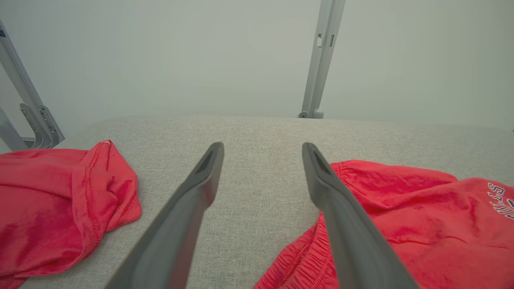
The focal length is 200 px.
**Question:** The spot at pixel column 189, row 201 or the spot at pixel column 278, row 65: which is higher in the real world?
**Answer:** spot at pixel column 189, row 201

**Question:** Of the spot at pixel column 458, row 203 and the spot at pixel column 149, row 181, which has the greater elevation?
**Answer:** spot at pixel column 458, row 203

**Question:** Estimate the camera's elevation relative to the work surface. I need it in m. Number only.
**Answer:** 0.194

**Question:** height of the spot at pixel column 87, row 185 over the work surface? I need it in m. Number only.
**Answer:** 0.033

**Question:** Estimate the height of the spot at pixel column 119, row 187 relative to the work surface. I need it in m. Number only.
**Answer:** 0.019

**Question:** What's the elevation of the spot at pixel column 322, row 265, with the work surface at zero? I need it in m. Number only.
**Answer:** 0.038

